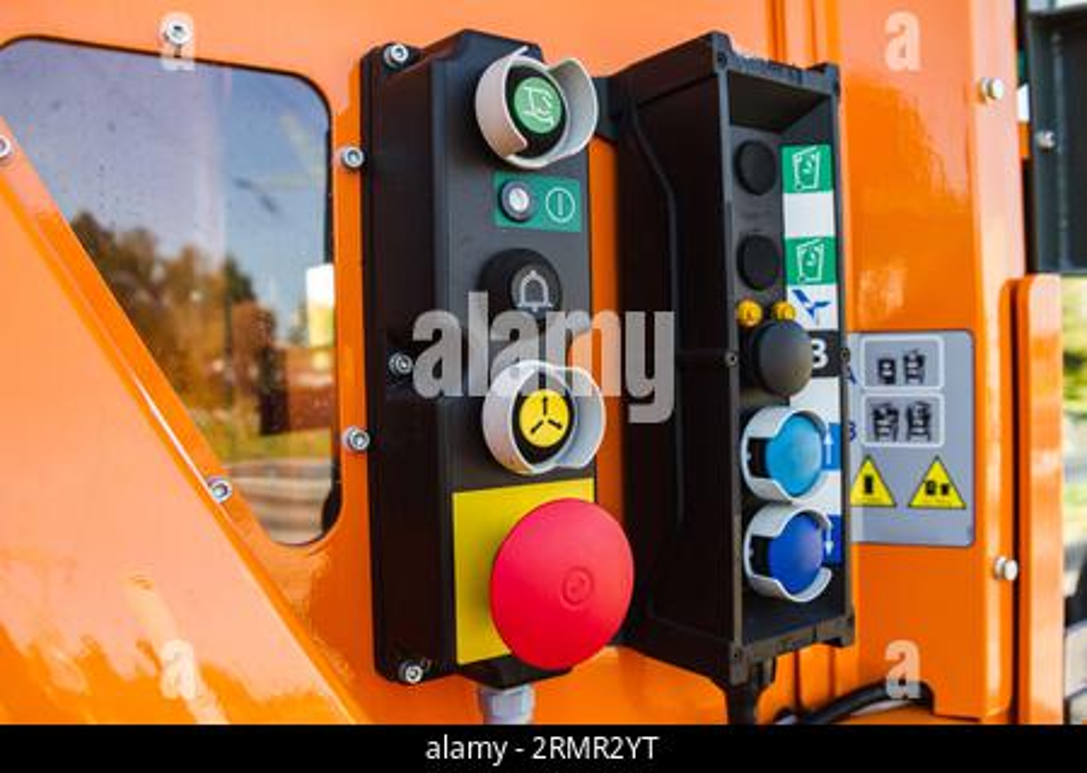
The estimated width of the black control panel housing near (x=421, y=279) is 0.104 metres.
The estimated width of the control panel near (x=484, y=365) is 0.103 metres.
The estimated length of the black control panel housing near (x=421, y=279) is 0.299 metres.
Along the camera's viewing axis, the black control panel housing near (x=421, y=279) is 0.681 metres out.
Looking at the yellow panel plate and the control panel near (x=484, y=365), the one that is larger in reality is the control panel.
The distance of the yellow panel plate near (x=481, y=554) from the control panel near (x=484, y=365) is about 0.088 metres.
